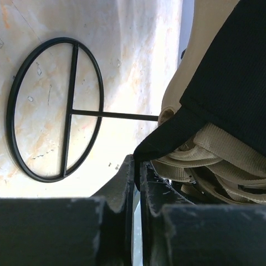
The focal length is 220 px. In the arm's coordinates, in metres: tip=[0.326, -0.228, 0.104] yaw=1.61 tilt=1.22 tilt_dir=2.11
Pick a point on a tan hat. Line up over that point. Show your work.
Tan hat: pixel (222, 160)
Going straight down, the gripper lands at: (138, 161)
Gap right in the picture ~ -0.003 m
Gap up in the picture ~ 0.014 m
Picture right, in the arm's axes = (cos(yaw), sin(yaw)) = (cos(1.61), sin(1.61)) = (-0.039, 0.999)
Picture up, in the arm's axes = (-sin(yaw), cos(yaw)) = (-0.999, -0.039)
Move = gap right * picture right + gap up * picture up = -0.003 * (-0.039, 0.999) + 0.014 * (-0.999, -0.039) = (-0.014, -0.004) m
Goal = tip + move = (0.326, -0.228) + (-0.014, -0.004) = (0.312, -0.232) m
Length of the move = sqrt((-0.014)**2 + (-0.004)**2) = 0.015 m
Lined up to begin with (within 0.02 m)? 0.015 < 0.02, so yes
